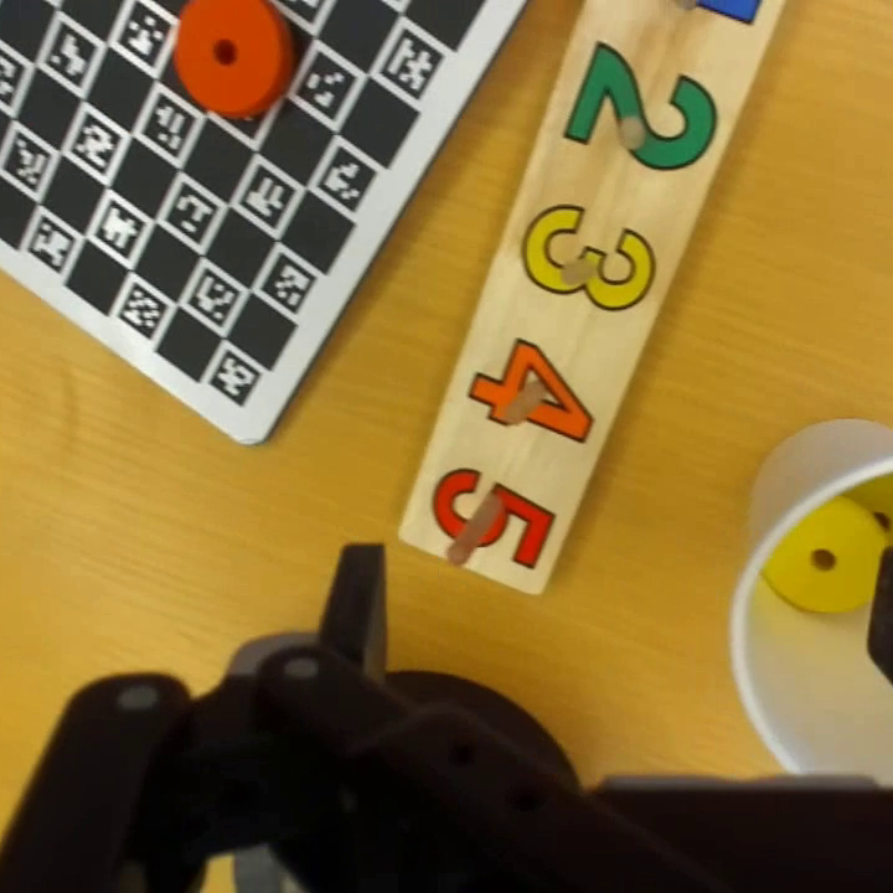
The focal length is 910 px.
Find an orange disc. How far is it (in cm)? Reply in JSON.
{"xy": [235, 41], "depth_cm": 27.7}
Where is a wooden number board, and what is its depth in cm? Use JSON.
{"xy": [664, 53], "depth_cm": 26.6}
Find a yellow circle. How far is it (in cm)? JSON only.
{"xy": [824, 562], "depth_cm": 29.3}
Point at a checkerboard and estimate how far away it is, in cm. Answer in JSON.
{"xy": [190, 225], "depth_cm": 30.9}
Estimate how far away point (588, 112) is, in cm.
27.4
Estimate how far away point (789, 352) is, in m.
0.290
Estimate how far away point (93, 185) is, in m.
0.313
